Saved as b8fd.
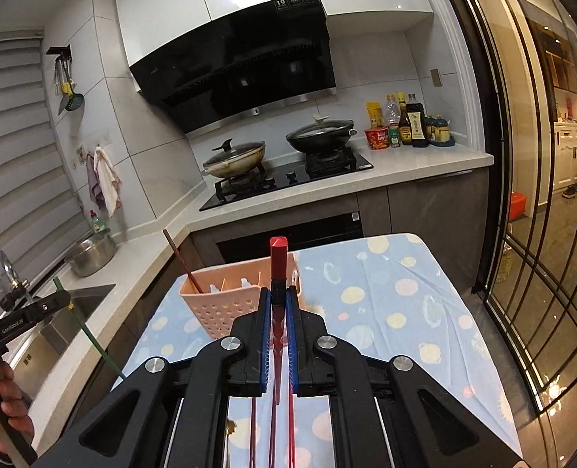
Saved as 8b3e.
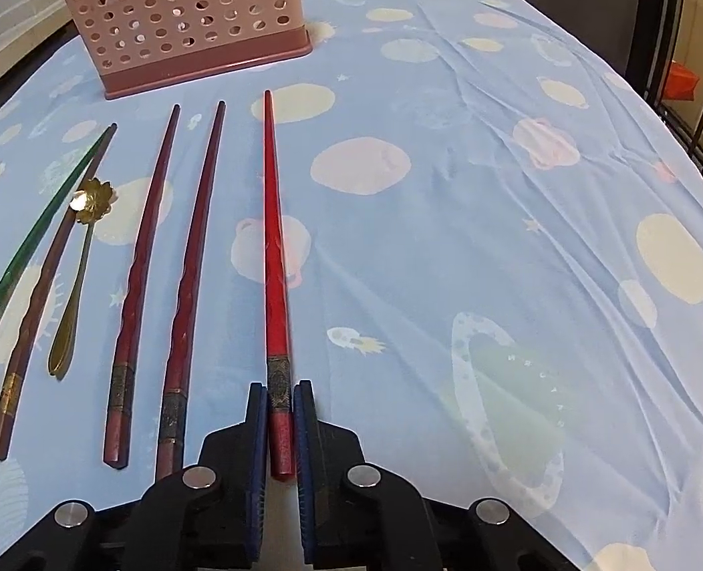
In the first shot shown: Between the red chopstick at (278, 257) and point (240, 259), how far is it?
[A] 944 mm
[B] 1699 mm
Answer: [A] 944 mm
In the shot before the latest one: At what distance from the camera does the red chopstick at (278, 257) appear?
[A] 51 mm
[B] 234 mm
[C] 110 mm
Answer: [C] 110 mm
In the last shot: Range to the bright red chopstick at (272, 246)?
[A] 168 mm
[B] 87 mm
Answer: [A] 168 mm
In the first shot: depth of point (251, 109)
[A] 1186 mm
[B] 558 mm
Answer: [A] 1186 mm
